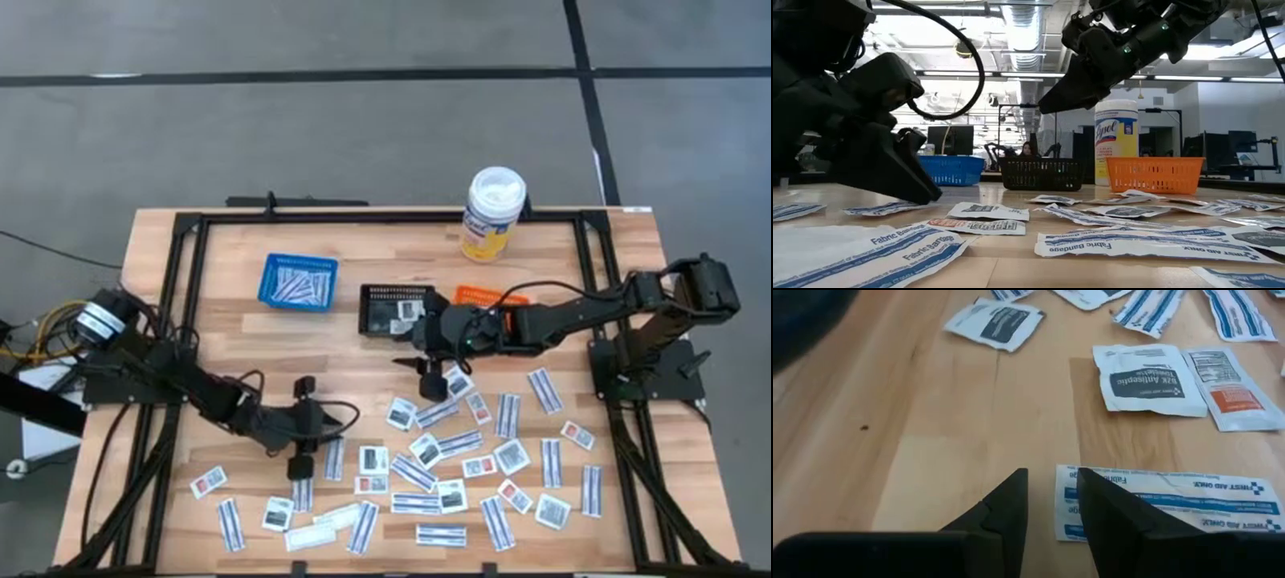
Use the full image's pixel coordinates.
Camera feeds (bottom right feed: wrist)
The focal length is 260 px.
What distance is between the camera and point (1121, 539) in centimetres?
6.7

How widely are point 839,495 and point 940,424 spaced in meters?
0.054

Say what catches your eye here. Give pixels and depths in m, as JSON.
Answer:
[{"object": "fabric bandage strip", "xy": [1173, 505], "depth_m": 0.107}]

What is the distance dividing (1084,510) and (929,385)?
0.357ft

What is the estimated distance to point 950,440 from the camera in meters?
0.127

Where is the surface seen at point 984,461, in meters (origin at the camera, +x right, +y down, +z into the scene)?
(-0.021, 0.012, 0.120)

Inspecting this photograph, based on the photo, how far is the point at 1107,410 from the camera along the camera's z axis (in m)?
0.136

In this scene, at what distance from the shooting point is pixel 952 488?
0.113 meters

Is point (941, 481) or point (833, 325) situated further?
point (833, 325)

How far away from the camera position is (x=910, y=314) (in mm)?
187

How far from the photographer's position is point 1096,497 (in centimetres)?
8.3

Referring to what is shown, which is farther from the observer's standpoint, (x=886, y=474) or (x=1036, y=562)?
(x=886, y=474)

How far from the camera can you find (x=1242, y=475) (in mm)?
114

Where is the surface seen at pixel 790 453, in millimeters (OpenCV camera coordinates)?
(-117, 8, 125)

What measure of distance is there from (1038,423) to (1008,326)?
0.264 feet

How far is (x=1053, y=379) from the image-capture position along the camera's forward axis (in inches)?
5.84

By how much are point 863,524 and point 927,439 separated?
45mm

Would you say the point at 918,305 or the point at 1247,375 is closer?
the point at 1247,375
